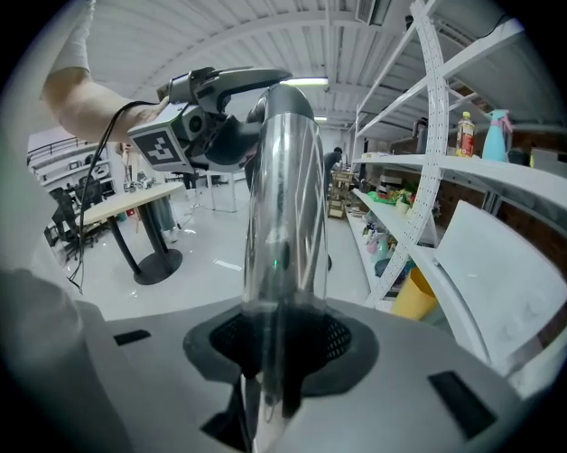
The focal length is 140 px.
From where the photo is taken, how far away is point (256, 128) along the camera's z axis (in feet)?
0.50

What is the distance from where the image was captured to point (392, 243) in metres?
1.00

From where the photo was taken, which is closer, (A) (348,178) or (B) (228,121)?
(B) (228,121)

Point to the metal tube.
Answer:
(284, 192)

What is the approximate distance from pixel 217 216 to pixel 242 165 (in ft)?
7.81

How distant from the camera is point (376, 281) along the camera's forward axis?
2.726 feet

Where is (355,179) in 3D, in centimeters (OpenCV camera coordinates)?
(124.6, -82.6, 215.4)

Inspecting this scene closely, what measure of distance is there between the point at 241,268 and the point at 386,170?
2.58 m

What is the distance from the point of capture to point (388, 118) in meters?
0.90

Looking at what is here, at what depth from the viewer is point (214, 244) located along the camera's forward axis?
4.953 feet

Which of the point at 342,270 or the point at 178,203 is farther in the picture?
the point at 178,203

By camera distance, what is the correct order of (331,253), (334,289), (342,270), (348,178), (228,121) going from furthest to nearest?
(348,178) → (331,253) → (342,270) → (334,289) → (228,121)

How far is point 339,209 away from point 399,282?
165.1 centimetres

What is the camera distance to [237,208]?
2.61m

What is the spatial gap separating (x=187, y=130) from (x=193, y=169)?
52mm

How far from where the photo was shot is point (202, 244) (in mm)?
1483

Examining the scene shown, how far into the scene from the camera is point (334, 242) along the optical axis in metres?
1.62

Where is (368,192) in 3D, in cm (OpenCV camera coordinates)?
(95.2, -38.0, 136.4)
